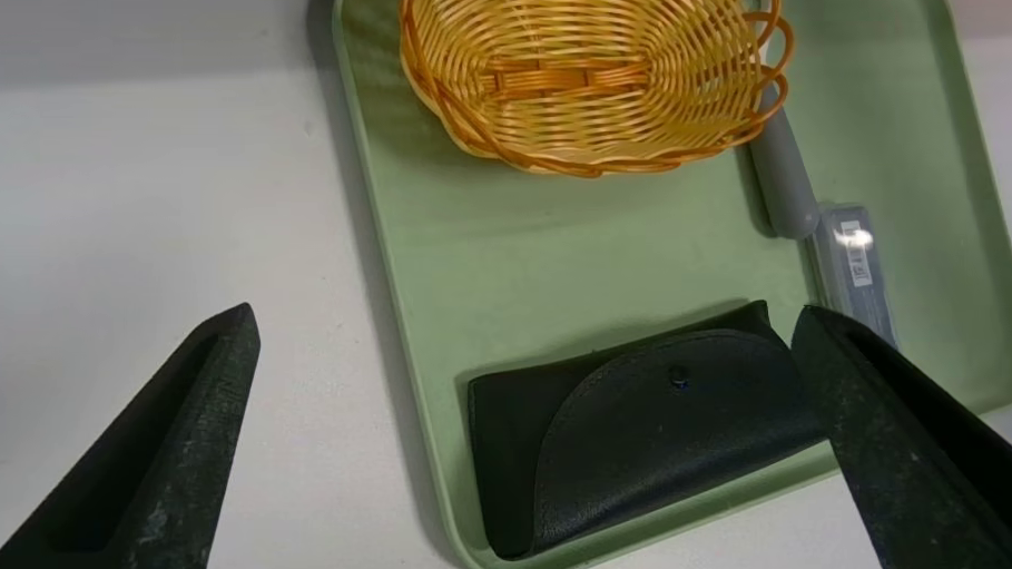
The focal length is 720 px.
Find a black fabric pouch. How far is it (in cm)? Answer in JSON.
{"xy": [613, 430], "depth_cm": 27.9}
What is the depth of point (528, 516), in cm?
26.5
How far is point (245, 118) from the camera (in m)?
0.28
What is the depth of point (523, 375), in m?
0.29
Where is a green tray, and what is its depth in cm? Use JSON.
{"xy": [549, 265], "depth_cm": 31.8}
